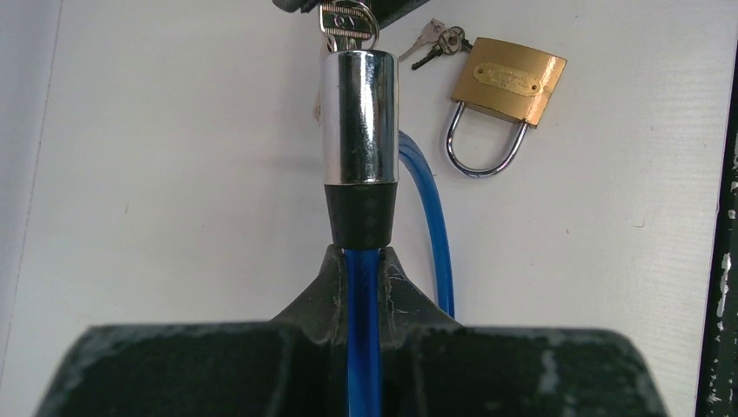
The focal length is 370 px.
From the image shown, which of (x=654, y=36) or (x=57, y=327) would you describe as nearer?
(x=654, y=36)

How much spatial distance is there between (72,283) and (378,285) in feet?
1.63

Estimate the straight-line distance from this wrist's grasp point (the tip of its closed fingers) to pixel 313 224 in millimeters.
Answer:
190

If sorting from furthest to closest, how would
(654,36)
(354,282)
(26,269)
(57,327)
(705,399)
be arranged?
(26,269) → (57,327) → (654,36) → (705,399) → (354,282)

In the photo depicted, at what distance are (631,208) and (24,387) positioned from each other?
675 mm

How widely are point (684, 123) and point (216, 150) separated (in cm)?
38.7

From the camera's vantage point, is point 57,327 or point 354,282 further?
point 57,327

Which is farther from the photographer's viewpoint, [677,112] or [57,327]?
[57,327]

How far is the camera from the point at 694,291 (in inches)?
9.23

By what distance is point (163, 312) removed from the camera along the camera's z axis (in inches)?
15.30

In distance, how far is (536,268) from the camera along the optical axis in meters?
0.27

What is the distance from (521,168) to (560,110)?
0.161 feet

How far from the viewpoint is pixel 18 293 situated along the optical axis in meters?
0.48

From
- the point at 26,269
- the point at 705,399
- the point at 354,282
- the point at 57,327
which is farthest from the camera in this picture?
the point at 26,269

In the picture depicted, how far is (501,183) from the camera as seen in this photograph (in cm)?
28.0

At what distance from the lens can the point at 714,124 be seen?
0.776 ft

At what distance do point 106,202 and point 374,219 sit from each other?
0.44 m

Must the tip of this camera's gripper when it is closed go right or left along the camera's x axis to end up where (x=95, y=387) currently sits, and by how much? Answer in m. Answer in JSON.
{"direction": "left", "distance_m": 0.022}

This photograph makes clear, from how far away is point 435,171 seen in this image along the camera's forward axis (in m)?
0.30

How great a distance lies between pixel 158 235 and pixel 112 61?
0.23m

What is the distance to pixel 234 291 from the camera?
0.36 metres

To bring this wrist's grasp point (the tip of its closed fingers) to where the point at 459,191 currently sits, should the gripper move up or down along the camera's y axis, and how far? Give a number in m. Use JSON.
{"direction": "up", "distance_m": 0.032}

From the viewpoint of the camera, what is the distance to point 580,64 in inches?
10.48

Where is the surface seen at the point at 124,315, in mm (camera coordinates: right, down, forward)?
(-272, 117, 409)

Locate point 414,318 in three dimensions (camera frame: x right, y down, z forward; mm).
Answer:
(9, 23, 79)

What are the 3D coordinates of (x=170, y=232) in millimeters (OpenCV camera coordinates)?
(-212, 24, 393)

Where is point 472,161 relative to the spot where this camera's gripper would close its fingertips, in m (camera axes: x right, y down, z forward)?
(0.080, -0.055, 0.139)
